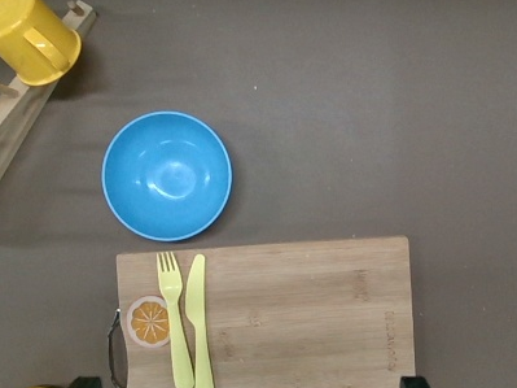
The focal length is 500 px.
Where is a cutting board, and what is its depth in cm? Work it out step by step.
Pixel: (310, 318)
Opposite edges: (127, 357), (412, 340)
Size in the image = sqrt((412 - 127)^2 + (357 - 340)^2) = 286 px
Physical size: about 32.2 cm
Distance from the camera = focal length * physical size / size in the image = 500 * 32.2 / 286 = 56.3 cm
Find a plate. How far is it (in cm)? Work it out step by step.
Pixel: (166, 171)
Opposite edges: (103, 176), (231, 176)
Size in the image = 231 - 103 = 128 px
Physical size: about 13.6 cm
Distance from the camera = focal length * physical size / size in the image = 500 * 13.6 / 128 = 53.1 cm
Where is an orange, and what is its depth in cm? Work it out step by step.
Pixel: (148, 327)
Opposite edges: (148, 296), (148, 347)
Size in the image = 347 - 296 = 51 px
Physical size: about 5.7 cm
Distance from the camera = focal length * physical size / size in the image = 500 * 5.7 / 51 = 55.9 cm
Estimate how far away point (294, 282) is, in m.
0.569
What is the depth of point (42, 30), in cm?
47.3
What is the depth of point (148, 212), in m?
0.556
